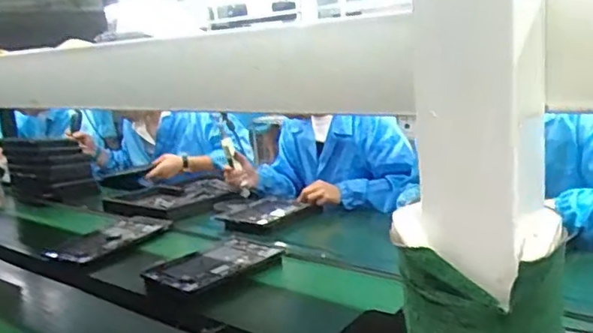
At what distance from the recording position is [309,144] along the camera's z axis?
6.066 feet

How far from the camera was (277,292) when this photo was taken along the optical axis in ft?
4.129

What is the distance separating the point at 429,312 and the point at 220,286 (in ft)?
3.122

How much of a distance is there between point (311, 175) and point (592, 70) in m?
1.604

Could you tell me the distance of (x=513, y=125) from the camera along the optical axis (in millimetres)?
219

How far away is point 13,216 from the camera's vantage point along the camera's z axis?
68.57 inches

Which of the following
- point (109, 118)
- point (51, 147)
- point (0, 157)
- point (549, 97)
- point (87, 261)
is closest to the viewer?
point (549, 97)

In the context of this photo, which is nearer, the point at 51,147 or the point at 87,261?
the point at 87,261

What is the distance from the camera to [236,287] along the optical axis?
3.879 ft

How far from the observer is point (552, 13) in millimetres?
235

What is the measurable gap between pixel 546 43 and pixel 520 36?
32mm

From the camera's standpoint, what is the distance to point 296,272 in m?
1.289

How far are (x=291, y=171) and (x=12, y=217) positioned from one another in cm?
85.0

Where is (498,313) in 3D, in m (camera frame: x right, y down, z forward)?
(0.077, 0.056, 0.226)

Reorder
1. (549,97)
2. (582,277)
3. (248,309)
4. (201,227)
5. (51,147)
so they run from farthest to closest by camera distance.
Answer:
(51,147), (201,227), (248,309), (582,277), (549,97)

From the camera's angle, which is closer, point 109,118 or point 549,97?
point 549,97

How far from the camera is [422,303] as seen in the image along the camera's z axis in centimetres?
24.5

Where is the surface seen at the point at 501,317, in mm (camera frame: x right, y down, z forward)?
(78, 58, 225)

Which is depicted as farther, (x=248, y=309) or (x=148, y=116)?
(x=148, y=116)

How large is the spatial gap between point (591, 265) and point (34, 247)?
1543mm

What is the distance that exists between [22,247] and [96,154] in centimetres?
71.0

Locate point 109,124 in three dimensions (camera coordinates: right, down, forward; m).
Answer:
(-0.809, -0.181, 2.565)

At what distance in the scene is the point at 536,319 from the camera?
22.6cm
